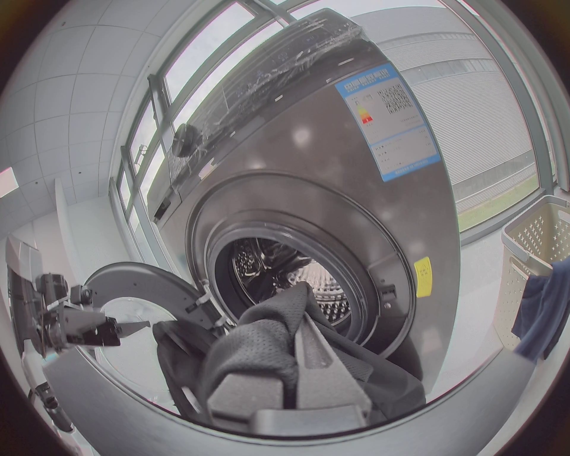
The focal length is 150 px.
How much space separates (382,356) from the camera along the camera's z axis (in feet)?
0.642

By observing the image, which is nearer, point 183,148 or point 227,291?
point 183,148

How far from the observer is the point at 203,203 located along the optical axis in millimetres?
256

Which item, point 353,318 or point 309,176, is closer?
point 309,176

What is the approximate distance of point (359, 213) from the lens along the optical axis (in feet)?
0.513

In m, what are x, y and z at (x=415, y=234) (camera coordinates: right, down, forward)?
(0.137, 0.008, 0.134)

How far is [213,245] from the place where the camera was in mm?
278

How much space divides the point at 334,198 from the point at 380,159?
62 mm

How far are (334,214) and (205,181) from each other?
20.4cm

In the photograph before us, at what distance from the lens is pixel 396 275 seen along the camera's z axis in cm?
15.8

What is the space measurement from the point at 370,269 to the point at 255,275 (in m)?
0.506

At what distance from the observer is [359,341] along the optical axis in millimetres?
211

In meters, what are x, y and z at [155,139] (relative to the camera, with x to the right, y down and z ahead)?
(-1.617, -1.086, 1.400)

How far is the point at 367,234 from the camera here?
161 mm

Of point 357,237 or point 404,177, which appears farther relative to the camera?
point 357,237

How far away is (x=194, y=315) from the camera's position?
312 millimetres

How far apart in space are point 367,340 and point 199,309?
366 mm
